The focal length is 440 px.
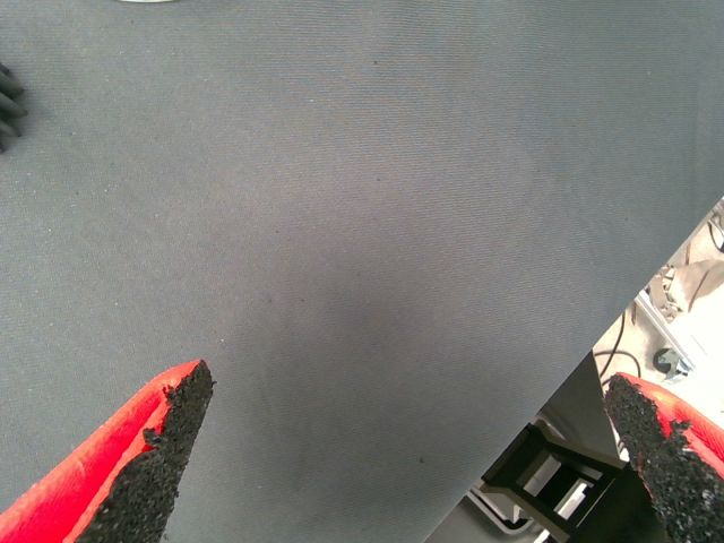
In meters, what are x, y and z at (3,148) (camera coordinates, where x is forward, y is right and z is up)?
(0.158, -0.133, 0.046)

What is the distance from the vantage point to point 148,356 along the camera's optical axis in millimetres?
169

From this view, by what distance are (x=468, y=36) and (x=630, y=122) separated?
96mm

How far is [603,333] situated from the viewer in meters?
0.219

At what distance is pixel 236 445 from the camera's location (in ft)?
0.580

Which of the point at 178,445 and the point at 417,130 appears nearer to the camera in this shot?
the point at 178,445

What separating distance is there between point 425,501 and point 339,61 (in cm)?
19.7

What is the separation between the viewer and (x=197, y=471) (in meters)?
0.173

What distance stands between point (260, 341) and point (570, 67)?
0.644ft

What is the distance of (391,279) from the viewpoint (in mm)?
193

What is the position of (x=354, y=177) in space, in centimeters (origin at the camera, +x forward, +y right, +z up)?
(18.9, -0.6, 4.2)

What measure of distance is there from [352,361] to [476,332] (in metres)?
0.059

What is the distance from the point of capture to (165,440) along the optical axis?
76 mm

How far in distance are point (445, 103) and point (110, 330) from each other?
0.169 m

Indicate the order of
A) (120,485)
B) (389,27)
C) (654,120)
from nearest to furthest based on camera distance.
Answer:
(120,485), (389,27), (654,120)

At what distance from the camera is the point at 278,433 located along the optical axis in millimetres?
181

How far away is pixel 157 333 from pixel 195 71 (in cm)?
10.4

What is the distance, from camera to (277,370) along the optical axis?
181mm

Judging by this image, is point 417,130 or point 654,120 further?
point 654,120

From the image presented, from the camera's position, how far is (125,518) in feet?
0.215

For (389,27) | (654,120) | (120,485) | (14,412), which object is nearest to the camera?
(120,485)

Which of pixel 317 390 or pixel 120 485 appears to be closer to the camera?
pixel 120 485

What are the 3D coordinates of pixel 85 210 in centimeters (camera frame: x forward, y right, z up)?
(16.4, -10.7, 2.5)
